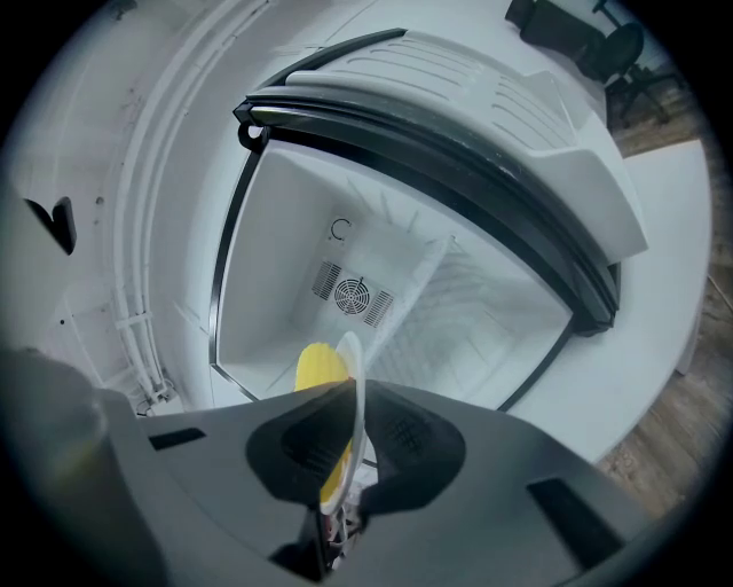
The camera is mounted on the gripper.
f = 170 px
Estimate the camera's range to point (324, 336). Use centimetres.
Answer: 43.2 centimetres.
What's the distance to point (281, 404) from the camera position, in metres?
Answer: 0.068 metres.
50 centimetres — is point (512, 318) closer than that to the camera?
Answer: Yes.
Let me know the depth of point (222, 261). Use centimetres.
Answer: 19.7 centimetres.
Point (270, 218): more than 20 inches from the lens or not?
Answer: No.
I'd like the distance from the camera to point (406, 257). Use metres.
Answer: 0.352 metres.
